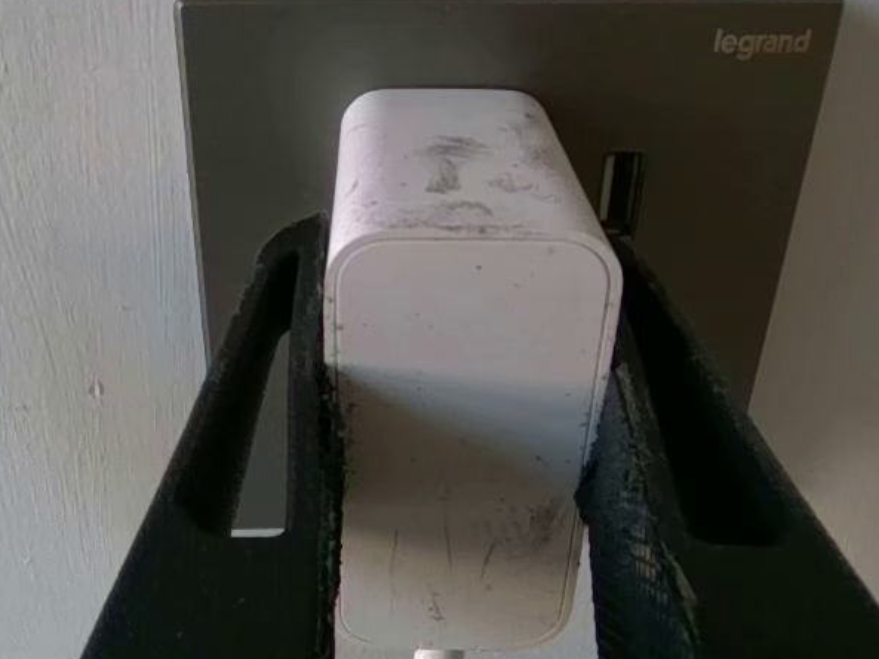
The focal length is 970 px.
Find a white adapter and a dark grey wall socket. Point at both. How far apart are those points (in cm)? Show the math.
White adapter: at (472, 365), depth: about 9.8 cm
Dark grey wall socket: at (512, 40), depth: about 12.9 cm
Difference across the image: about 4.2 cm
Depth difference = 12.9 - 9.8 = 3.1 cm
Distance = sqrt(difference across the image^2 + depth difference^2) = sqrt(4.2^2 + 3.1^2) = 5.2 cm
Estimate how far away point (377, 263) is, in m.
0.09
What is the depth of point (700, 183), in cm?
13.8
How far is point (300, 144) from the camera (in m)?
0.14
